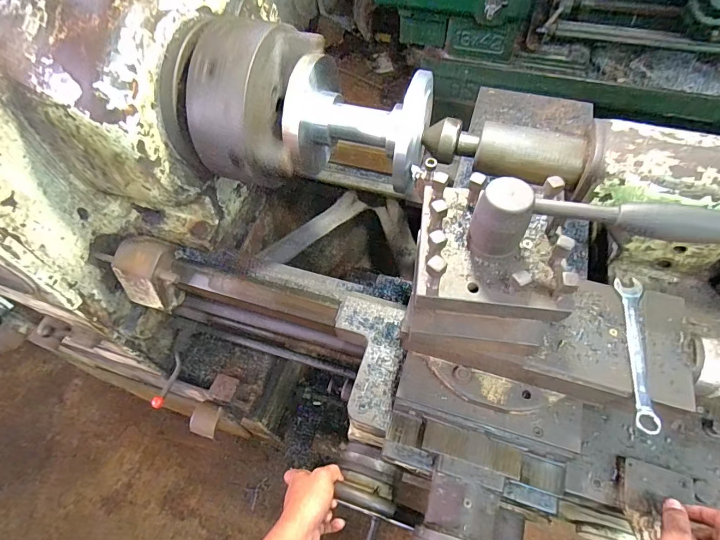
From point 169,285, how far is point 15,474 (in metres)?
1.281

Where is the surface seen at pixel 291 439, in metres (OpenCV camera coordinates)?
(-0.229, 0.568, 1.373)

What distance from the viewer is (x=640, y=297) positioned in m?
0.495

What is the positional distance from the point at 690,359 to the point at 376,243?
0.753m

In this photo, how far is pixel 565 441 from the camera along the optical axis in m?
0.479

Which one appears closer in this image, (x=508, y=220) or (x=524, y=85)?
(x=508, y=220)

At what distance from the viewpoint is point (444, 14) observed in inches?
65.51

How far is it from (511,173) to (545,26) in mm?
1505

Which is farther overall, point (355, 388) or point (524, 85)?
point (524, 85)

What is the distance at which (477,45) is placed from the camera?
1.719 meters

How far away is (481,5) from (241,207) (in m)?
1.337

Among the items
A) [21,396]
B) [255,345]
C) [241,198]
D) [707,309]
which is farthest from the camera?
[21,396]

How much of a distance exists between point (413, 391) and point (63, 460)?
59.31 inches

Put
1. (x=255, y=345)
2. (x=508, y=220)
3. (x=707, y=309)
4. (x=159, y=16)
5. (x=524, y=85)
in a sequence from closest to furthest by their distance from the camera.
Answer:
(x=508, y=220) < (x=159, y=16) < (x=707, y=309) < (x=255, y=345) < (x=524, y=85)

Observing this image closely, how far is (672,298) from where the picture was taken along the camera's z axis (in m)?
0.495

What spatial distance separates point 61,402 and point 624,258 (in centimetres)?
184.5

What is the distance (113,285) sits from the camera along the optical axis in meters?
0.773

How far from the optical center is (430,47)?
1.833 metres

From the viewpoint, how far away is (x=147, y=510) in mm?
1312

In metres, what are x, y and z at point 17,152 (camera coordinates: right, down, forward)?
(-0.460, -0.158, 0.550)

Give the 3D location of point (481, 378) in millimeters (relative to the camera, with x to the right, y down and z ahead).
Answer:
(148, 133, 501)

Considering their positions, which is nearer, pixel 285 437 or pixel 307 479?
pixel 307 479

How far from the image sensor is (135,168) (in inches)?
22.37
